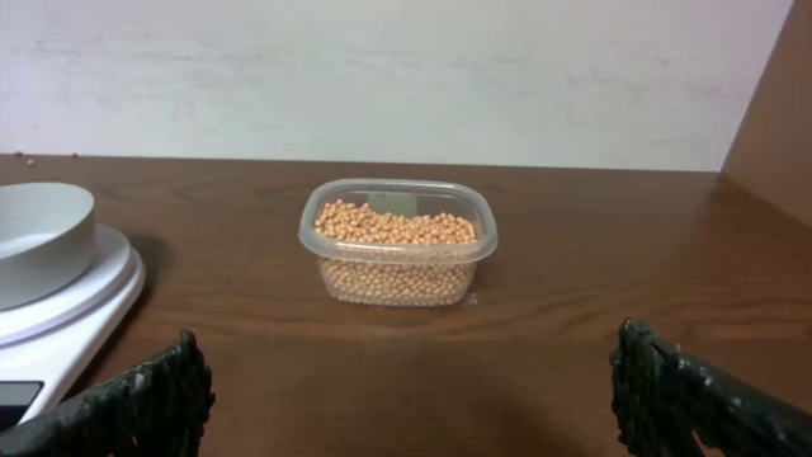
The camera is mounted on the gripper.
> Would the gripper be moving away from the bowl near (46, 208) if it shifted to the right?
Yes
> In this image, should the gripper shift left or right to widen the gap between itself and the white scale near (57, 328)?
Right
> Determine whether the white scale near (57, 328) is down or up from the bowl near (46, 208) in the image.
Down
